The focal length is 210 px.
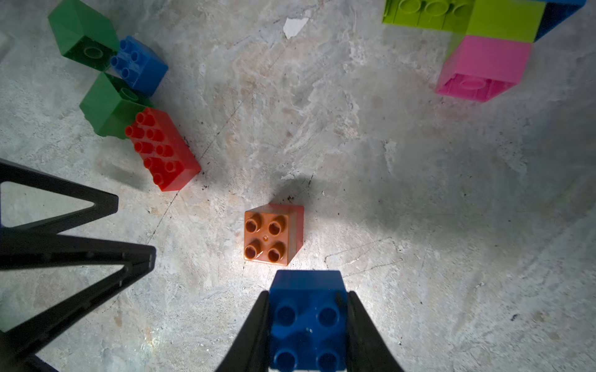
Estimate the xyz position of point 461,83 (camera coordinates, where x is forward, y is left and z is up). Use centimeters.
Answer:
(13.3, -10.1, 6.0)

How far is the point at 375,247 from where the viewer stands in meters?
0.159

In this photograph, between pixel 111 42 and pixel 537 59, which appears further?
pixel 111 42

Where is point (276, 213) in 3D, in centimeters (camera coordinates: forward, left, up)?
(13.8, 1.7, -1.8)

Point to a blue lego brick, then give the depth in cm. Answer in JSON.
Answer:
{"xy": [307, 318], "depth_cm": 8.2}

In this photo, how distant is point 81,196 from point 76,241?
101 mm

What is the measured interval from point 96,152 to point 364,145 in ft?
0.863

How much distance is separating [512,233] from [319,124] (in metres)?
0.150

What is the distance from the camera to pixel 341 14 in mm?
160

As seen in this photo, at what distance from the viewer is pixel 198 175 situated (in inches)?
7.43

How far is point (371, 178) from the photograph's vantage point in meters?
0.158

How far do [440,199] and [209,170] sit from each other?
0.187 meters

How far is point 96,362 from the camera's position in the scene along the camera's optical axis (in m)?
0.221

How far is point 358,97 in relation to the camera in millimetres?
159

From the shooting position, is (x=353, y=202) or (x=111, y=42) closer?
(x=353, y=202)

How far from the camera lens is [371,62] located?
0.156m

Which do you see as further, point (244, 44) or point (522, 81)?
point (244, 44)

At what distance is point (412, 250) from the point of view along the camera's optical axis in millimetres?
154
